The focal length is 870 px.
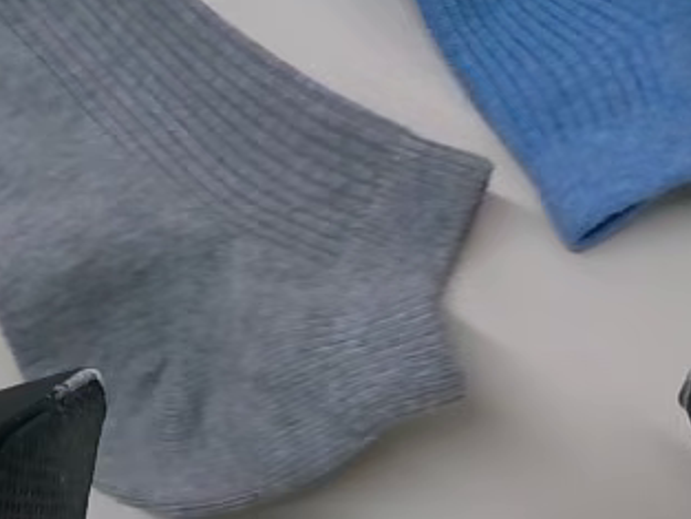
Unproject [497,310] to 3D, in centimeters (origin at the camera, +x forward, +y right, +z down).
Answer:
(15.5, 2.7, 0.9)

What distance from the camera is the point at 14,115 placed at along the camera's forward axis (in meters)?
0.186

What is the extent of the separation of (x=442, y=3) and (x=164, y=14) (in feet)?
0.197

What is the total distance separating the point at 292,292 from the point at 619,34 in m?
0.087

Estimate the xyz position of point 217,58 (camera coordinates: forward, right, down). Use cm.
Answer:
(18.4, -2.7, -4.2)

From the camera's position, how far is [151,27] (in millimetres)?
189

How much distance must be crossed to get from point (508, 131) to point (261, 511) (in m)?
0.087

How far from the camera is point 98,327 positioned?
0.157 metres

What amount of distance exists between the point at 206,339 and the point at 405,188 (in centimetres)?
4.7

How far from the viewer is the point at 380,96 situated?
184 mm

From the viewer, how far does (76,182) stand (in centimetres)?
17.4

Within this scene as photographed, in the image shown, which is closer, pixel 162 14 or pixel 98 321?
pixel 98 321

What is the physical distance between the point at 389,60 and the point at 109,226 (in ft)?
0.230

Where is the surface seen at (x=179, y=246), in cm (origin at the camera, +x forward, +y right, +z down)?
(16.3, -3.1, -0.2)

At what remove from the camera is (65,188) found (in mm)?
173

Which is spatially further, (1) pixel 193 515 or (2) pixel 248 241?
(2) pixel 248 241

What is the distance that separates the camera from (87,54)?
0.190m

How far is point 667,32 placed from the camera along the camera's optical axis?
7.03 inches

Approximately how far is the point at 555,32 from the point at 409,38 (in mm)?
31

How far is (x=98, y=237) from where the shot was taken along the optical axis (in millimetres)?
162
